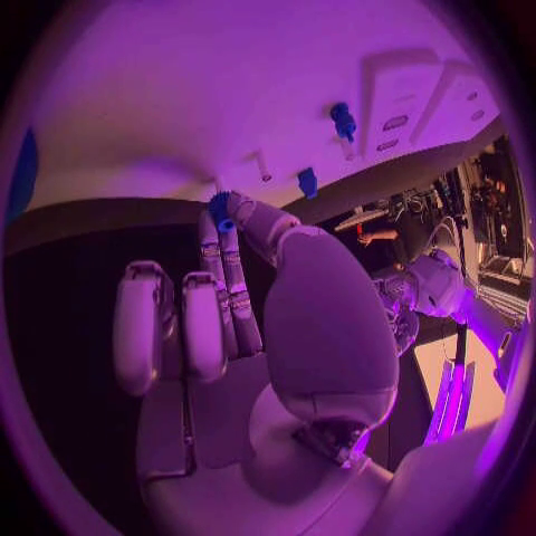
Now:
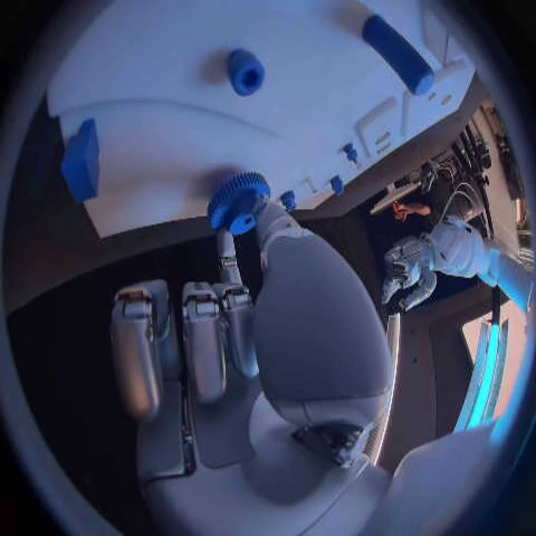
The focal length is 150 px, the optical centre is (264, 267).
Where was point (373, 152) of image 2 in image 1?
[372, 145]
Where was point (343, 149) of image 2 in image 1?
[332, 111]
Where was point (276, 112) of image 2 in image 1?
out of view
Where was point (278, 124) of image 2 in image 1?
out of view
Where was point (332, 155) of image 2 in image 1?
[309, 115]
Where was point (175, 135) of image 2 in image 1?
out of view
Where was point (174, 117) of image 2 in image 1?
out of view
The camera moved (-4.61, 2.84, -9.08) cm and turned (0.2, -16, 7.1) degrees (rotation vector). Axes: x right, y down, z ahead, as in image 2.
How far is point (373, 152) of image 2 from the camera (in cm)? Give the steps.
Same point in image 1: (372, 145)
Lens distortion: too large to triangulate
Depth ≈ 16.4 cm
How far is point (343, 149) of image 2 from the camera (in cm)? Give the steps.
Same point in image 1: (332, 111)
Lens distortion: too large to triangulate
Depth ≈ 15.0 cm
